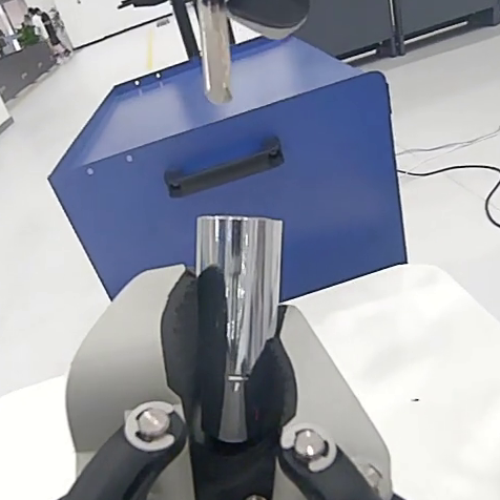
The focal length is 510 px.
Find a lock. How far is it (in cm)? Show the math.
Position in the image: (235, 271)
Edge pixels: (240, 215), (240, 440)
Span in the image = 440 − 215 = 225 px
Physical span ≈ 5.1 cm
Depth = focal length × physical span ÷ span in the image = 510 × 5.1 ÷ 225 = 11.6 cm
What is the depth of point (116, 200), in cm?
60.6
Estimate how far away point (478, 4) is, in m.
3.644
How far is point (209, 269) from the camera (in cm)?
11.8
